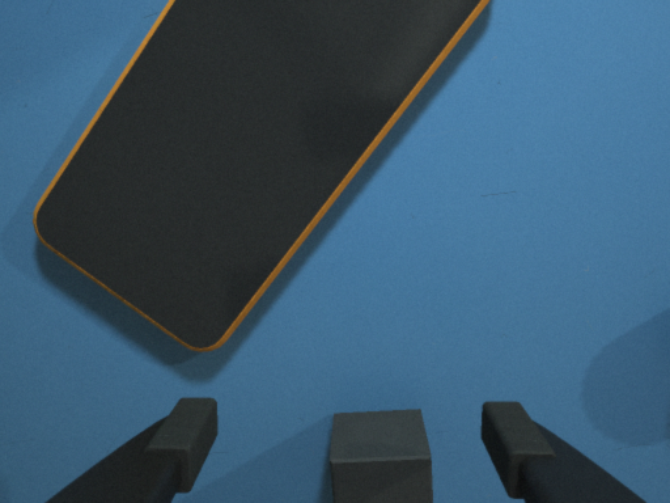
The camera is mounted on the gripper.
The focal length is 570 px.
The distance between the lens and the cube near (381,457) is 17.0 cm.
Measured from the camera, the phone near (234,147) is 17.5 cm away.
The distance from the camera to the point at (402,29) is 16.6 cm.
